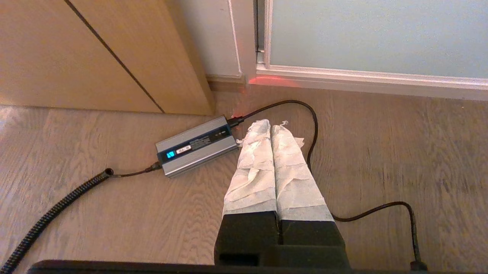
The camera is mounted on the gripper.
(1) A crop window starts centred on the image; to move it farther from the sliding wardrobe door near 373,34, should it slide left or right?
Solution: left
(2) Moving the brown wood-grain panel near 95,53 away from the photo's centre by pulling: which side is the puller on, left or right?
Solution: left
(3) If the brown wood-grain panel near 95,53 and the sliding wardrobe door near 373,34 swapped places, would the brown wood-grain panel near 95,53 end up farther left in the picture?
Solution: no
